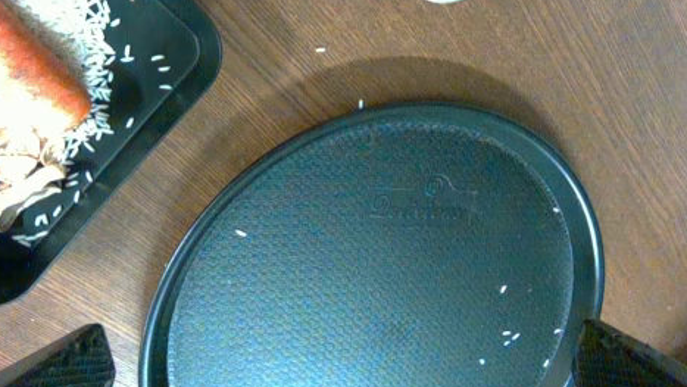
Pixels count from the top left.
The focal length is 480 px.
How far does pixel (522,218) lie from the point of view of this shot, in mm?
It's about 376 mm away.

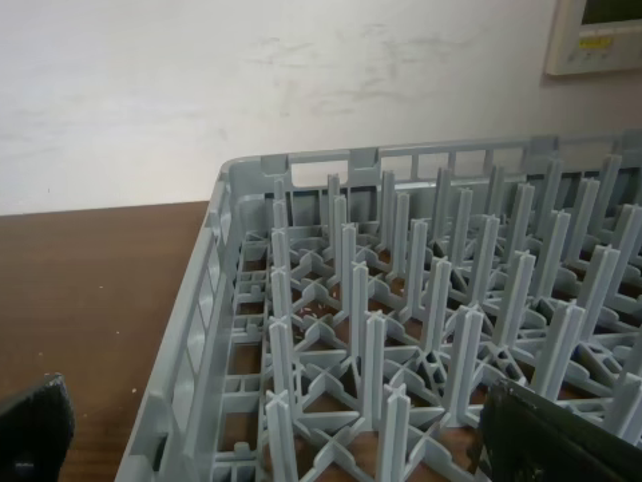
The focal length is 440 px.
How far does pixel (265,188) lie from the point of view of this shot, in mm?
It's about 480 mm away.

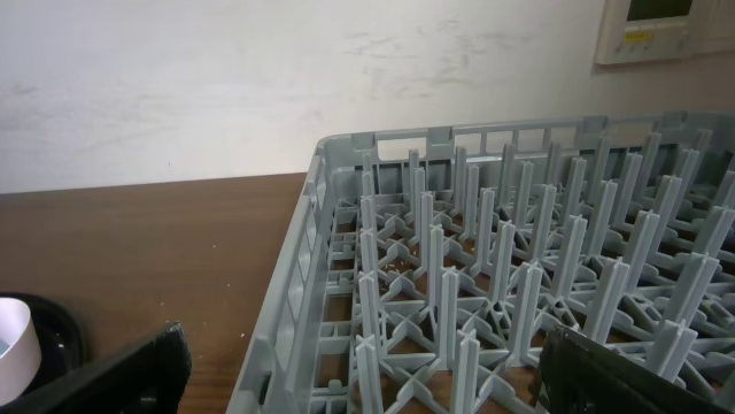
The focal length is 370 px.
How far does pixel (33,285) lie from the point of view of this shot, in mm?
It's about 419 mm away.

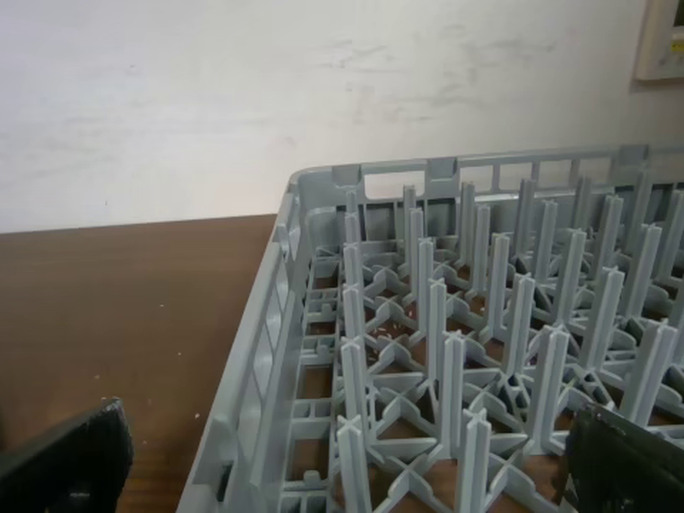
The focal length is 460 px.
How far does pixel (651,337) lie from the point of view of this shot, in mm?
It's about 234 mm away.

